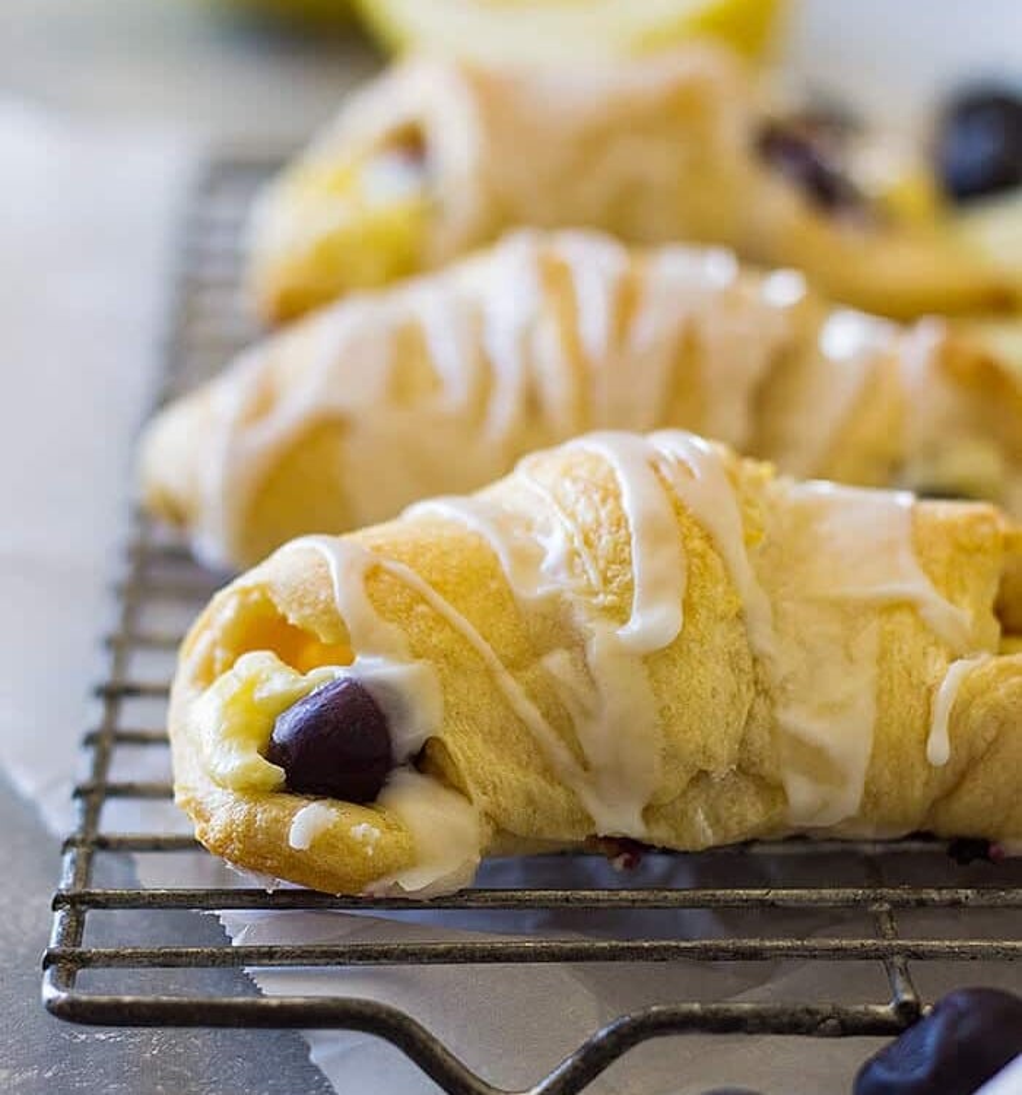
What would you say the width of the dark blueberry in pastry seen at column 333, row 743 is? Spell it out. thirteen millimetres
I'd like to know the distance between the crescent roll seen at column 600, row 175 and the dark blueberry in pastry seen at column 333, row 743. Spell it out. one hundred fifty-six millimetres
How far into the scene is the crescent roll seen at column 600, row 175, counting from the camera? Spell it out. four hundred fifteen millimetres
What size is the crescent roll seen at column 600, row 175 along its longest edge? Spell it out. one hundred twelve millimetres
